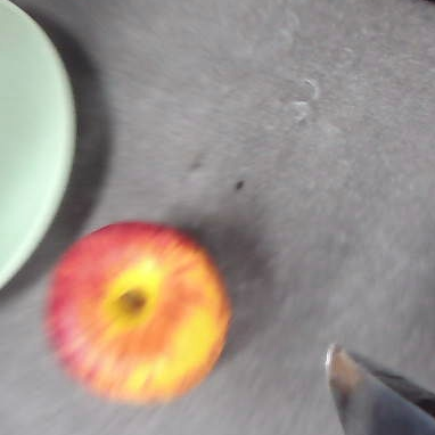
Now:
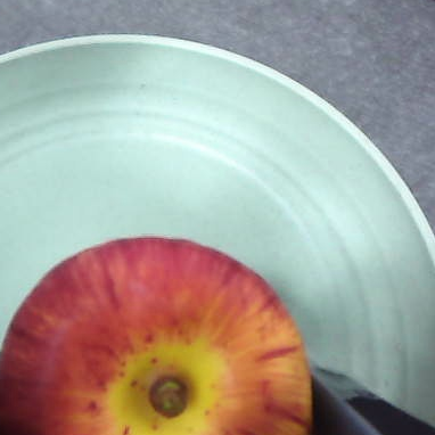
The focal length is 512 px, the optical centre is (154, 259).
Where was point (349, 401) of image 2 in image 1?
on the gripper
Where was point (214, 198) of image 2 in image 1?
out of view
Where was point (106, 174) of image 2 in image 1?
out of view
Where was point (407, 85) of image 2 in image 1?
out of view
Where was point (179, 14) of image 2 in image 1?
out of view
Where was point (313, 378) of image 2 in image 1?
on the gripper
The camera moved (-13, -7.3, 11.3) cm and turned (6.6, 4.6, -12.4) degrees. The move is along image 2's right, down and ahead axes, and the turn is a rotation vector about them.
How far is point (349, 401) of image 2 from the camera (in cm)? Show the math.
Same point in image 1: it moves with the camera, so can't triangulate
Depth ≈ 10.1 cm
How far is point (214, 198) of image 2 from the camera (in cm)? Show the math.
Same point in image 1: out of view, so can't triangulate
Depth ≈ 18.2 cm
